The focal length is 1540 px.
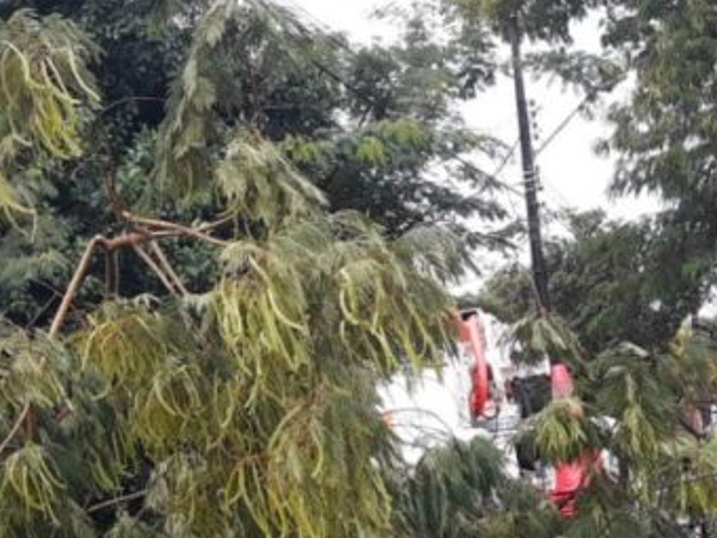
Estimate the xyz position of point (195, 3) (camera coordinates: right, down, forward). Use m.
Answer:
(-1.24, -2.02, 11.70)

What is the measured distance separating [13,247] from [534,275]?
35.8 ft

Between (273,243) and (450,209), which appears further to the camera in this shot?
(450,209)

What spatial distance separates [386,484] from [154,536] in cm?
99

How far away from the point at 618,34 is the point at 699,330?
1091 centimetres

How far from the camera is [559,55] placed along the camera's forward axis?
19.1 m

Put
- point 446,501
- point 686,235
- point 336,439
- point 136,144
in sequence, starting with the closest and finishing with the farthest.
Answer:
point 336,439 < point 446,501 < point 136,144 < point 686,235

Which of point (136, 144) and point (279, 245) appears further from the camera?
point (136, 144)

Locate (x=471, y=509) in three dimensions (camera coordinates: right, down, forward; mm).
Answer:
(393, 838, 5380)

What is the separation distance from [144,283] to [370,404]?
25.1ft

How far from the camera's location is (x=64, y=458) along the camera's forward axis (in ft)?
15.6

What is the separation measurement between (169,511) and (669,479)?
2.01 meters

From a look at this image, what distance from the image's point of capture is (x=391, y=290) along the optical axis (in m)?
4.10

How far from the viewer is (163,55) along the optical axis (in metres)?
13.2

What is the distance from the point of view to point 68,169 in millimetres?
11230

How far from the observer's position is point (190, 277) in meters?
10.0

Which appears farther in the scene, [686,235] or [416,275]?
[686,235]

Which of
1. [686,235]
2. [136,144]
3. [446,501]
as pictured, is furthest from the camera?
[686,235]

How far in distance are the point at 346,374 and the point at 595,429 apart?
1532 mm

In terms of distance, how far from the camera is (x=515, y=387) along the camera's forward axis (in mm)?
6612

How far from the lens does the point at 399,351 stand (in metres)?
4.17

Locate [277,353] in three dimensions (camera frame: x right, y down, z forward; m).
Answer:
(-0.21, 0.21, 3.91)

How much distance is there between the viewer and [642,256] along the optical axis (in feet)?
58.3
